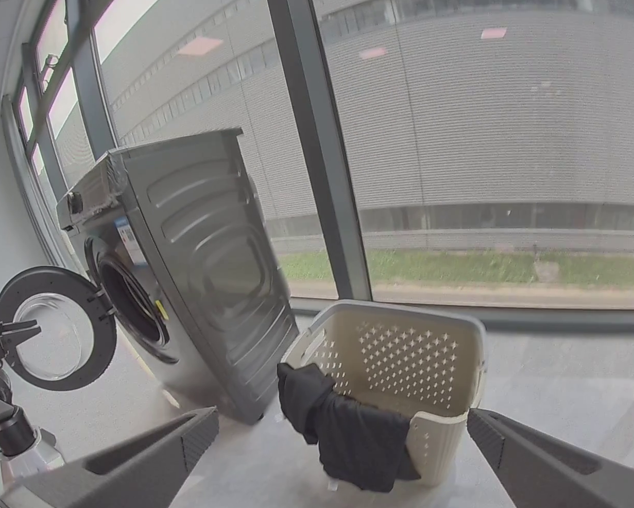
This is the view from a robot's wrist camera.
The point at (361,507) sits 0.46 metres from the camera.
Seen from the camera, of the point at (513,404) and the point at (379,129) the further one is the point at (379,129).
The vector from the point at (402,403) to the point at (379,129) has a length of 0.86 metres.
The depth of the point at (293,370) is 0.48 metres.
